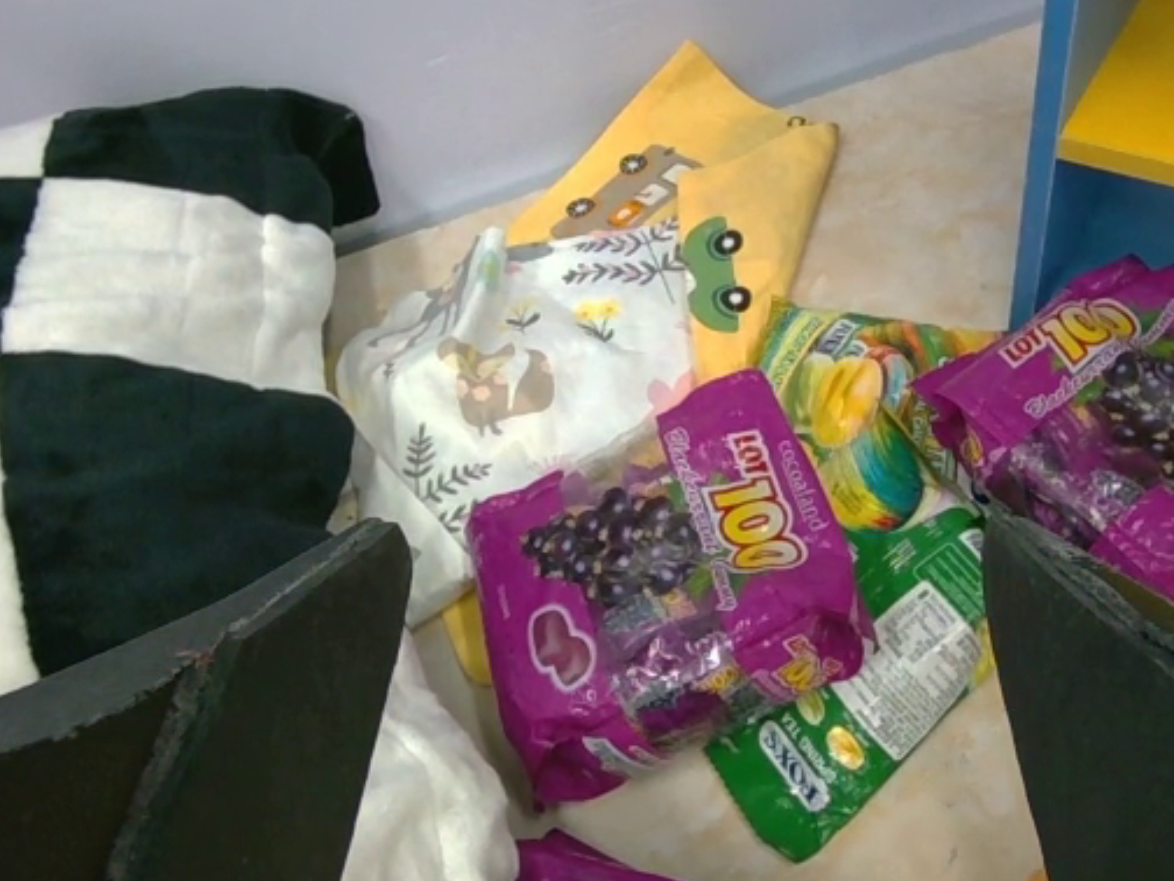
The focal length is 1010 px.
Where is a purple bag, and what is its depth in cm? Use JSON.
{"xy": [674, 611], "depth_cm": 40.2}
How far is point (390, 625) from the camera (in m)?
0.139
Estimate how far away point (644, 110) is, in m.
0.682
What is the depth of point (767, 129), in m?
0.669
